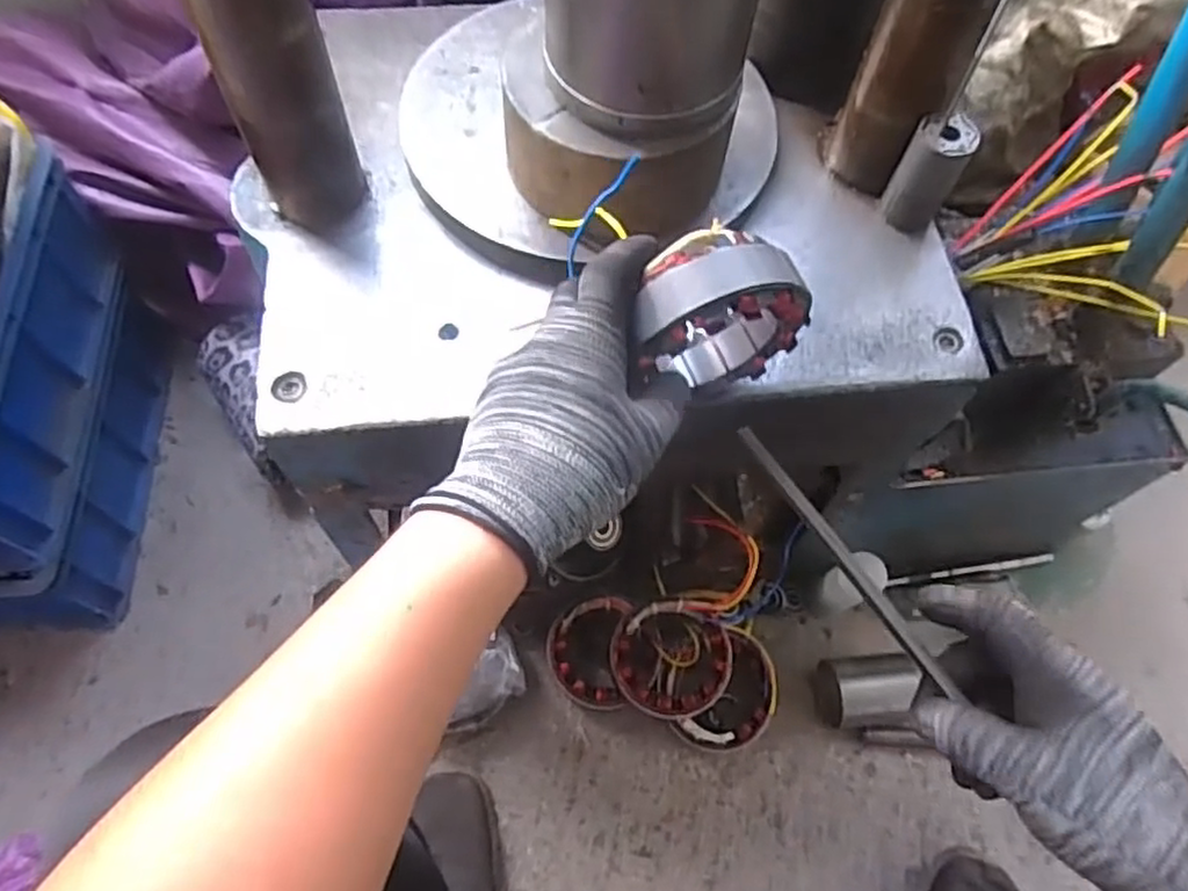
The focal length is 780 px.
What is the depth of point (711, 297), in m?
0.402
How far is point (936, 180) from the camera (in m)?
0.507
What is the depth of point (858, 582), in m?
0.410
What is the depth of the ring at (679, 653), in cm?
77.7
